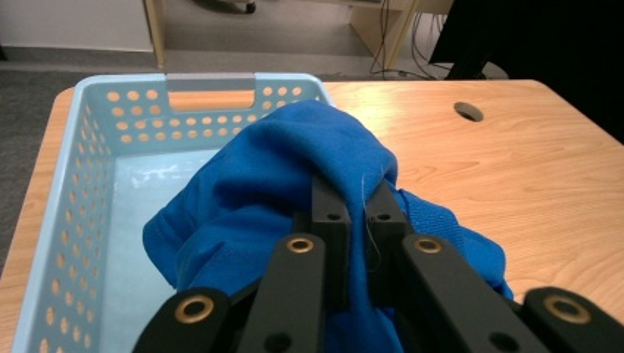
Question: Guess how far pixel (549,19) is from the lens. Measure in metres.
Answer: Around 1.271m.

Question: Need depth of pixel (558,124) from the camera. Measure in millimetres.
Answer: Close to 530mm.

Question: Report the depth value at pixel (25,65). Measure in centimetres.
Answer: Roughly 122.7cm.

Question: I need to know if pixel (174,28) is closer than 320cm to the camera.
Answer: yes

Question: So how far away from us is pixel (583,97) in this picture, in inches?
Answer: Pixel (583,97) sits about 45.3in away.

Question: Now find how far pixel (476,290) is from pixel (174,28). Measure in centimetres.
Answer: About 189.0cm apart.

